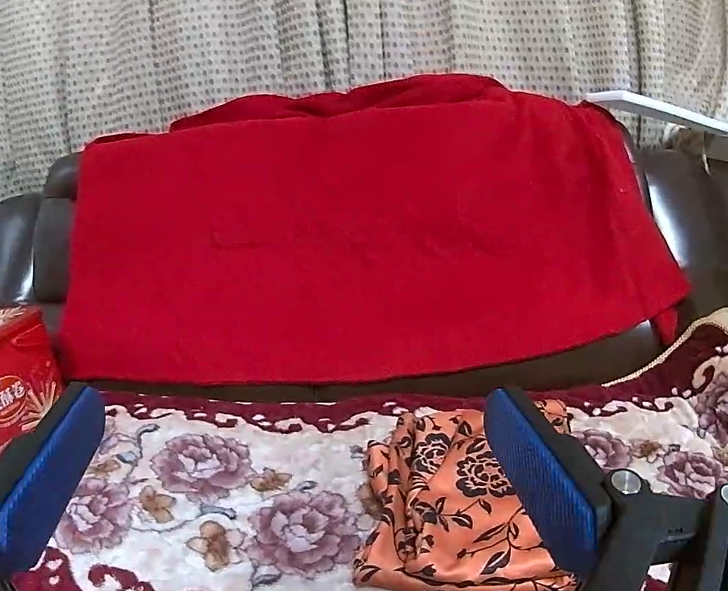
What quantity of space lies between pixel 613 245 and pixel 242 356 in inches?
27.66

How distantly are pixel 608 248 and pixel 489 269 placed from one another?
0.24 metres

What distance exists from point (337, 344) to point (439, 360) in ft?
0.58

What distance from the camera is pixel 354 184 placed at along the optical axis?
2.734 ft

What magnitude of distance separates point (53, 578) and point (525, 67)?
1344 millimetres

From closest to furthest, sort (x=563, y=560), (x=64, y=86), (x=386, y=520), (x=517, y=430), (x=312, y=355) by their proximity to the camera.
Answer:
1. (x=563, y=560)
2. (x=517, y=430)
3. (x=386, y=520)
4. (x=312, y=355)
5. (x=64, y=86)

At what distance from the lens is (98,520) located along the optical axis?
436mm

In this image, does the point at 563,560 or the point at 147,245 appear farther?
the point at 147,245

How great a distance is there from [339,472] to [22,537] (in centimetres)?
52.4

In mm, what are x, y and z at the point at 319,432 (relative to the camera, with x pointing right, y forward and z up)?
(-60, 639, -200)

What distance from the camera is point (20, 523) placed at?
6.1 centimetres

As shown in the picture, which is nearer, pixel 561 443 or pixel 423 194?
pixel 561 443

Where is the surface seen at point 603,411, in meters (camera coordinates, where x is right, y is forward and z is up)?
(0.382, 0.628, -0.187)

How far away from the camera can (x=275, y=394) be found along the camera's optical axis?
0.77 m

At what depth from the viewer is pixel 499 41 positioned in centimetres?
98.3

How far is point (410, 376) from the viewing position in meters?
0.76

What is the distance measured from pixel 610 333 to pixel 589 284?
3.80 inches

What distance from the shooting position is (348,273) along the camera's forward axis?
31.53 inches

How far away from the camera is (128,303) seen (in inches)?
31.07

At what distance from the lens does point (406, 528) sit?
1.317ft

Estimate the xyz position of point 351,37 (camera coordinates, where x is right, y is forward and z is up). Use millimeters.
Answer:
(-12, 936, 597)

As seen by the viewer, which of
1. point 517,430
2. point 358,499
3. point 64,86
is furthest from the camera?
point 64,86

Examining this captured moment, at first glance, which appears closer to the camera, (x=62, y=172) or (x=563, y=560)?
(x=563, y=560)
